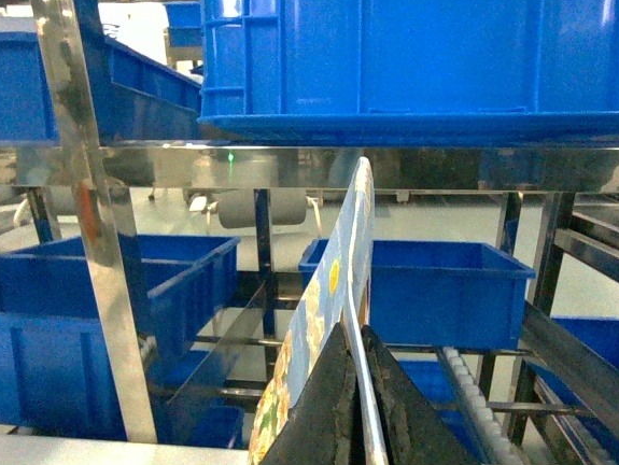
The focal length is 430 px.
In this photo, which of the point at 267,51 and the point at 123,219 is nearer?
the point at 267,51

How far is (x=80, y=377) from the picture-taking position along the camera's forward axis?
0.570m

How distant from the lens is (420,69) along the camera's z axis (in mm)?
340

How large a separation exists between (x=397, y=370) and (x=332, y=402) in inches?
0.60

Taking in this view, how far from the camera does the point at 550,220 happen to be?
1.018m

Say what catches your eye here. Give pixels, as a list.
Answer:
- flower gift bag (327,293)
- white table (58,459)

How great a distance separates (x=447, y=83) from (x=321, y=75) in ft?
0.329

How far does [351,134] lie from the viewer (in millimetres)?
371

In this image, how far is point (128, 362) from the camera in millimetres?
465

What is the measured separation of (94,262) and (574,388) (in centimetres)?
79.2

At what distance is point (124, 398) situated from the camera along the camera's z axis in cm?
48.4

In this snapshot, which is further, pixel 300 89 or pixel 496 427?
pixel 496 427

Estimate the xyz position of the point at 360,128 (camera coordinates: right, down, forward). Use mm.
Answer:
(42, -87, 361)

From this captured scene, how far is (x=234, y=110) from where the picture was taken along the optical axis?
361mm

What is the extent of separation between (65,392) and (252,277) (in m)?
0.634

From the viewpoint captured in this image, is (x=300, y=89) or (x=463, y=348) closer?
(x=300, y=89)

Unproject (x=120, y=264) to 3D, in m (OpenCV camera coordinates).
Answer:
(-0.187, 0.031, 0.424)

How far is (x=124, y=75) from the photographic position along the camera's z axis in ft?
2.347
